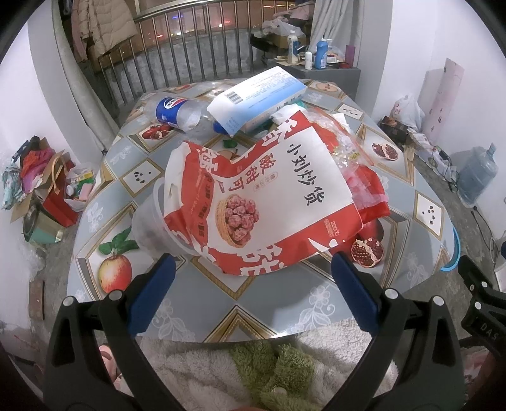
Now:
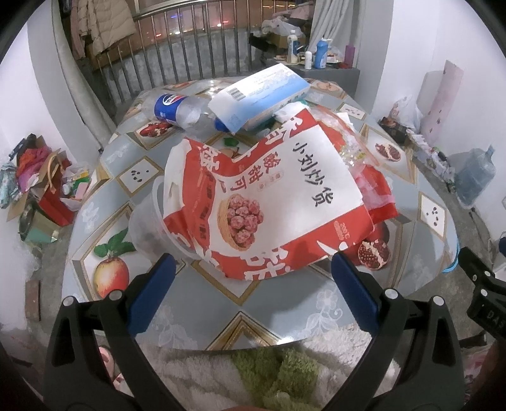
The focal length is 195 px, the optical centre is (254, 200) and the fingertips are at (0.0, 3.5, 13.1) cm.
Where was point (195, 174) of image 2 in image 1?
[193, 175]
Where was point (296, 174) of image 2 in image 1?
[289, 175]
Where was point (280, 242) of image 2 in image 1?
[274, 240]
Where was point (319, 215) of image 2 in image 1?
[310, 213]
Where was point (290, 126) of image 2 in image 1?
[285, 128]
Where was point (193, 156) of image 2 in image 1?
[192, 158]
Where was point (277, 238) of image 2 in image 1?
[271, 236]
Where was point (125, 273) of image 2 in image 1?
[128, 269]
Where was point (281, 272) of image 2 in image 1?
[275, 269]
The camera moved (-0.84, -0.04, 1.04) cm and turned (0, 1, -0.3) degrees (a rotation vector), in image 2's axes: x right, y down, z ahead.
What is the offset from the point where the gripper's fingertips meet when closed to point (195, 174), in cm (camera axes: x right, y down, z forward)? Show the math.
In image 1: (193, 175)
Lens distortion: small
With the camera's turn undone = (193, 175) rotated by (0, -1, 0.3) degrees = (189, 175)
Shift in x = 189 - 195 = -6 px, too small to triangulate
Estimated depth: about 19.4 cm
Right of the camera: about -6.2 cm
Down from the camera: about -2.7 cm
From the fingertips = (right, down, depth) - fingertips = (-6.2, -2.7, 19.4) - (0.0, 3.5, 13.1) = (-6.2, -6.2, 6.3) cm
If I closed now, would that point be between the fingertips? no
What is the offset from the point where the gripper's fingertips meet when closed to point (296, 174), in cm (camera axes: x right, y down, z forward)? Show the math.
In image 1: (289, 175)
Lens distortion: small
With the camera's turn undone = (289, 175) rotated by (0, -1, 0.3) degrees = (286, 175)
Shift in x = 286 - 296 = -10 px
Pixels from centre = 286 - 254 = 32 px
Depth = (focal length * move right - pixels from centre * move ahead) / shift = (195 * (-0.84) - 32 * 1.04) / (-10) = (-163.8 - 33.28) / (-10) = -197.08 / (-10) = 19.7 cm
Right of the camera = (x - centre x) * depth / focal length = (296 - 254) * 19.7 / 195 = 4.2 cm
Down from the camera = (y - centre y) * depth / focal length = (174 - 200) * 19.7 / 195 = -2.6 cm
From the fingertips = (right, down, depth) - fingertips = (4.2, -2.6, 19.7) - (0.0, 3.5, 13.1) = (4.2, -6.1, 6.6) cm
If I closed now, would that point be between the fingertips? no
